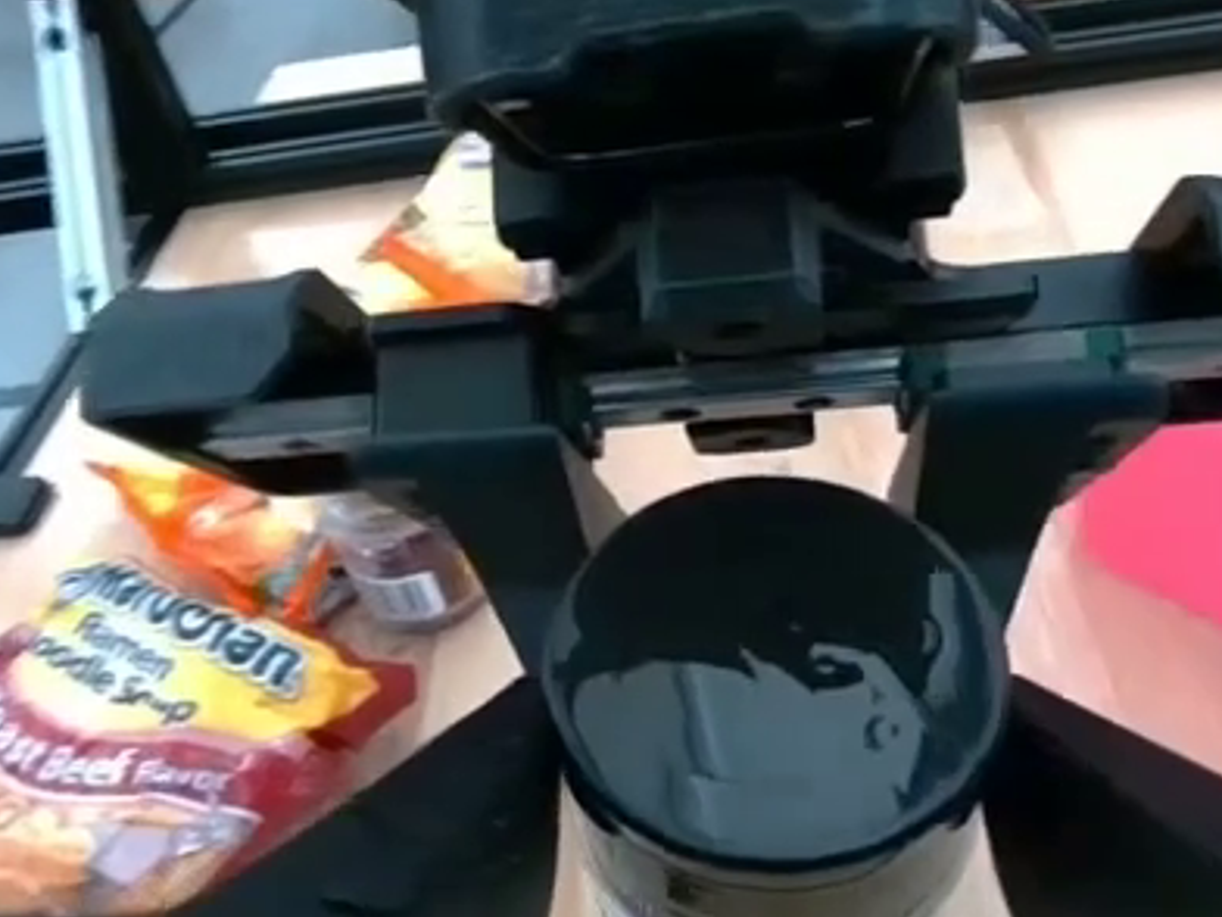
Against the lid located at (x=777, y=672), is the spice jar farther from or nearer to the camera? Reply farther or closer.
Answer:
Farther
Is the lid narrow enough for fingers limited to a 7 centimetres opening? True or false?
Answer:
True
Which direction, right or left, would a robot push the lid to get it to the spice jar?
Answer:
Left
